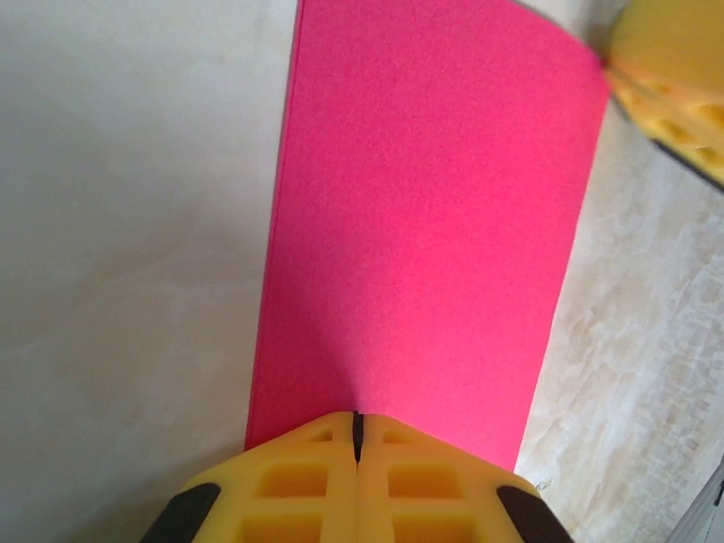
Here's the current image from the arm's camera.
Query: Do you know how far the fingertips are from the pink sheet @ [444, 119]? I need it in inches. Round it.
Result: 3 in
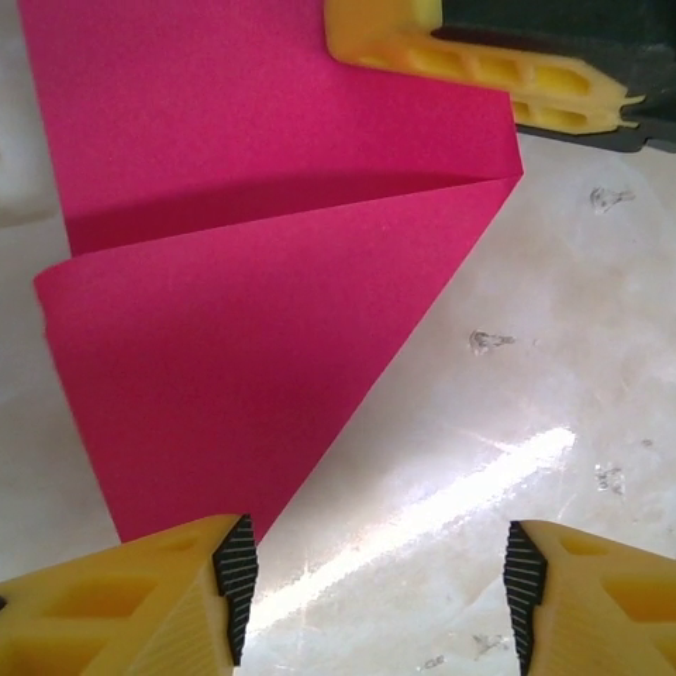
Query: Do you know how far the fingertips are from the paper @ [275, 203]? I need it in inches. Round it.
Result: 3 in
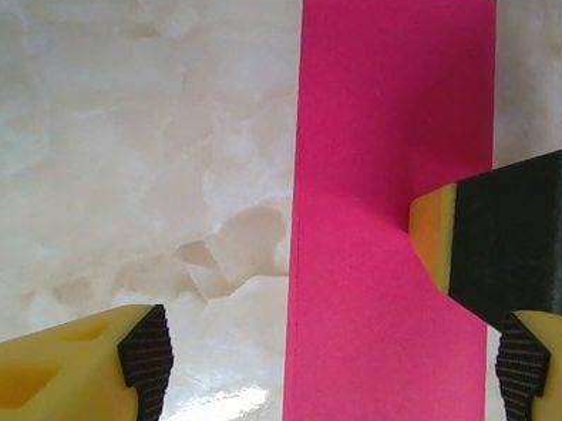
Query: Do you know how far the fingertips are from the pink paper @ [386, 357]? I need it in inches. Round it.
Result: 6 in
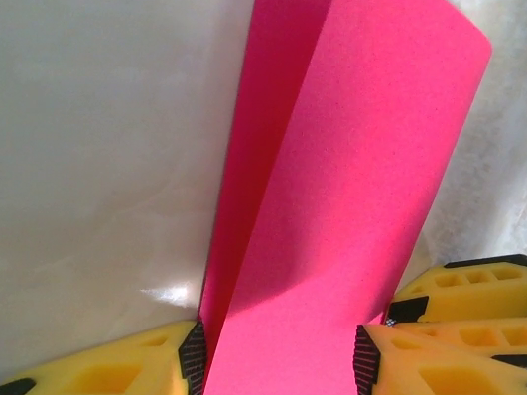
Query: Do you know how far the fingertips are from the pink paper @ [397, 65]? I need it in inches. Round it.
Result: 3 in
